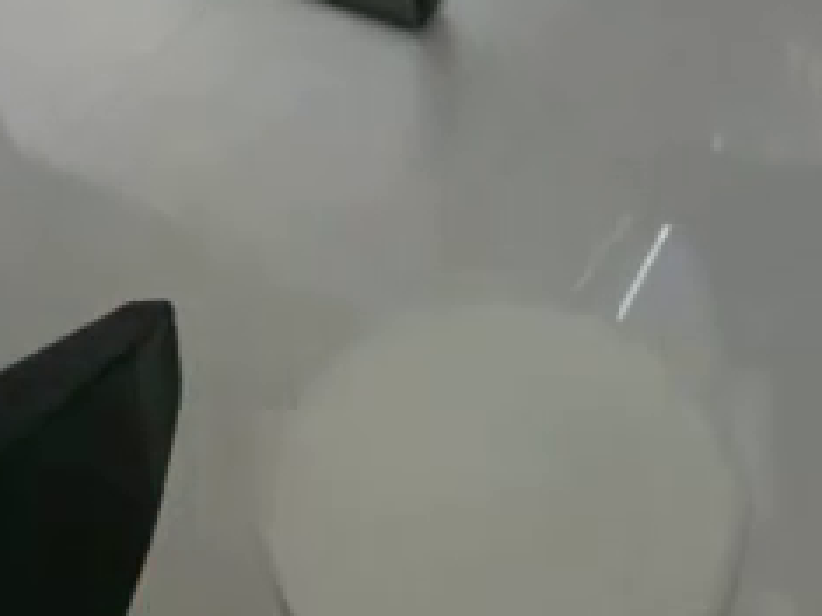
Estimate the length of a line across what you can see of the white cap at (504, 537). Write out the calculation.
Real size ≈ 4.3 cm
Edges: (264, 537), (739, 537)
Apparent size = 739 - 264 = 475 px
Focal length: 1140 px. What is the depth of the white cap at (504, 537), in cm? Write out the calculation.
Depth = focal length × real size / apparent size = 1140 × 4.3 / 475 = 10.3 cm
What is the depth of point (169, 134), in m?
0.234
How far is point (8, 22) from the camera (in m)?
0.262
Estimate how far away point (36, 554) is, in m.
0.077
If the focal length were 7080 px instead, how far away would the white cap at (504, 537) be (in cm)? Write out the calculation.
Depth = focal length × real size / apparent size = 7080 × 4.3 / 475 = 64.1 cm
